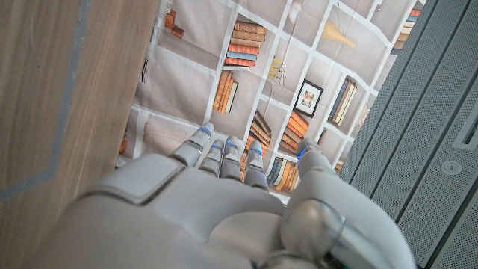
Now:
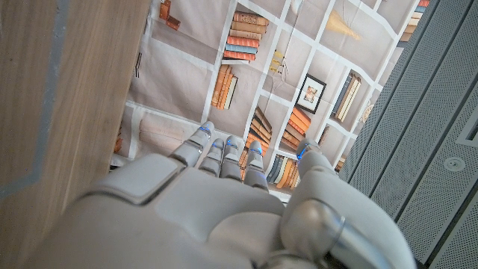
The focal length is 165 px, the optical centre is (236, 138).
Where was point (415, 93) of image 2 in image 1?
[412, 98]
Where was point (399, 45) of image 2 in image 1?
[392, 53]
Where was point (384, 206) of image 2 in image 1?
[384, 207]
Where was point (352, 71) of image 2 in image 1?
[348, 77]
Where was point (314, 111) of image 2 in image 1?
[311, 115]
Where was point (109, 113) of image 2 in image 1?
[116, 115]
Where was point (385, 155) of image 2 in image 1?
[384, 157]
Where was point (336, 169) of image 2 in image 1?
[335, 171]
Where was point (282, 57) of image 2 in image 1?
[281, 63]
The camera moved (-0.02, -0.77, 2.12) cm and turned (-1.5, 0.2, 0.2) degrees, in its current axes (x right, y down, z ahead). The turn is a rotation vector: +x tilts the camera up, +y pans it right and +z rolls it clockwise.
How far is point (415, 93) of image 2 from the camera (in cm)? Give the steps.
Same point in image 1: (412, 98)
Lens distortion: small
Without the rotation = (412, 98) rotated by (1.5, -0.2, -0.2) degrees = (412, 93)
Shift in x = 412 - 415 = -3 px, too small to triangulate
Depth by eye: about 119.0 cm
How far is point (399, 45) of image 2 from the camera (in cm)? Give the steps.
Same point in image 1: (392, 53)
Lens distortion: small, but non-square pixels can throw off triangulation
Depth by eye: about 61.6 cm
